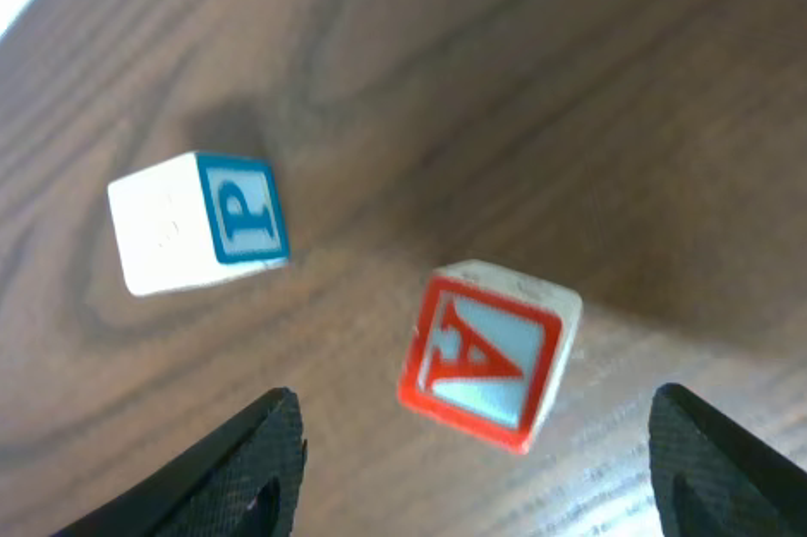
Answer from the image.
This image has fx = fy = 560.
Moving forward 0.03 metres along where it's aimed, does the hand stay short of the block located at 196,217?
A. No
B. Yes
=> B.
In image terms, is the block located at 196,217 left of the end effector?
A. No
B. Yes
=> B.
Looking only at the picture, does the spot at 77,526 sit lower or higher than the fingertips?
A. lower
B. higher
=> A.
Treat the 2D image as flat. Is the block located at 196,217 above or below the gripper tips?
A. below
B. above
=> B.
